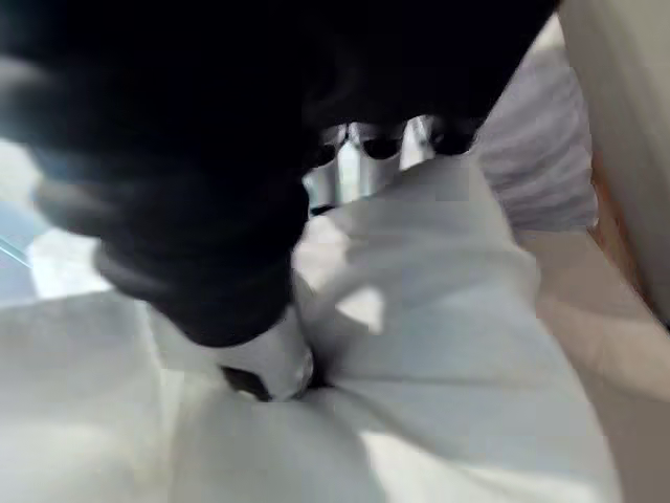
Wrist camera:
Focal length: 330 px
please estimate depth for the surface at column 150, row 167 0.072 meters
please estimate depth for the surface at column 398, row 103 0.087 meters
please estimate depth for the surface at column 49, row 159 0.067 meters
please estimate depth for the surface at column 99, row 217 0.099 meters
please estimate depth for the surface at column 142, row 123 0.062 meters
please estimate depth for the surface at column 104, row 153 0.065 meters
